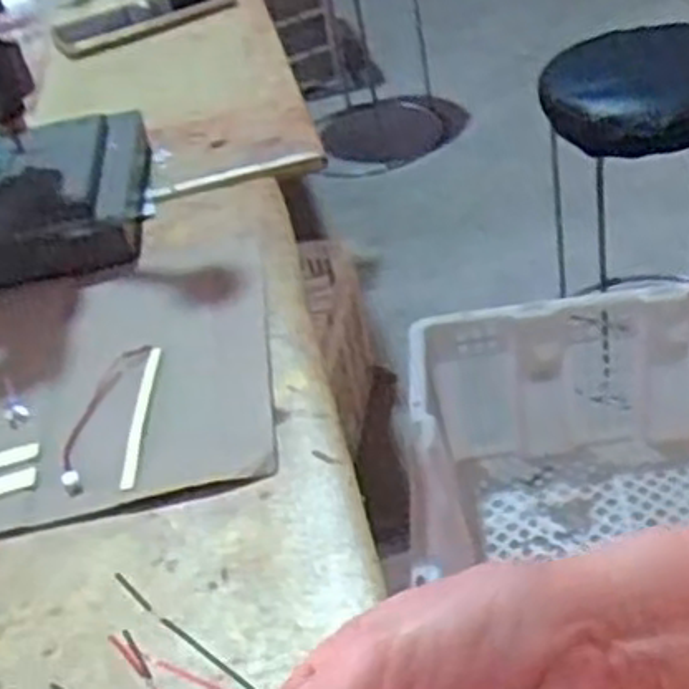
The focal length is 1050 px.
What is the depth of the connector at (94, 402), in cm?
48.7
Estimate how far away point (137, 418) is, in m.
0.484
